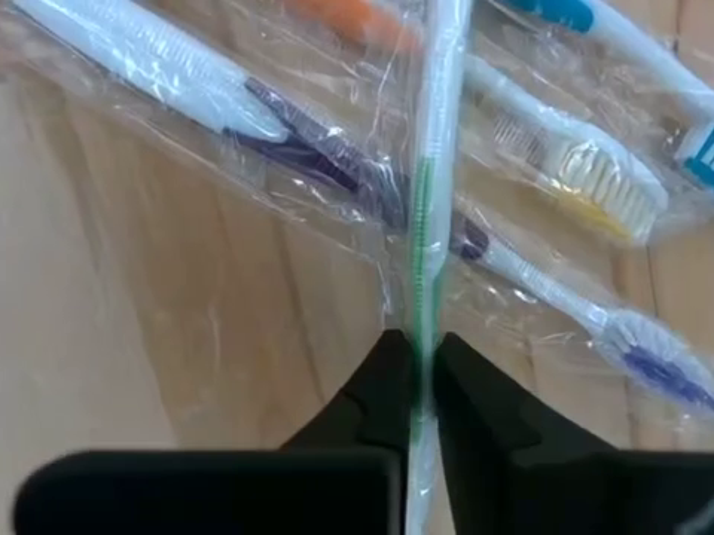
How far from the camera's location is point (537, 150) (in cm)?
10.7

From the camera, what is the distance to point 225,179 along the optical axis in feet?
0.343

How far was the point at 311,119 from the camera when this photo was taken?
104 mm

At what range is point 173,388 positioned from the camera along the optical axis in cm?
11.0

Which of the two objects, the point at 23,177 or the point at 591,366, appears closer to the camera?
the point at 23,177

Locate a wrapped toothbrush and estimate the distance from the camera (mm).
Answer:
(430, 177), 99 mm

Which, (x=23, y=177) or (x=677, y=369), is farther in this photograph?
(x=677, y=369)

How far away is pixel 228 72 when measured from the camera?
9.8 centimetres

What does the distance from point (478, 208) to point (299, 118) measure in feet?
0.147

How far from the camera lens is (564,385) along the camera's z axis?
12.1cm

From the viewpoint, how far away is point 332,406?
0.230 feet

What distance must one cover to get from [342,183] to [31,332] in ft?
0.241

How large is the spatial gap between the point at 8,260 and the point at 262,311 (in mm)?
53

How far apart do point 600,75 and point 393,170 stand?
5.2 centimetres

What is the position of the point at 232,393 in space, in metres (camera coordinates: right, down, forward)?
(-0.028, 0.029, 0.111)

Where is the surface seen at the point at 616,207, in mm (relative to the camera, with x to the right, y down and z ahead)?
(60, -14, 109)

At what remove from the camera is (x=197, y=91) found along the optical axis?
0.098m
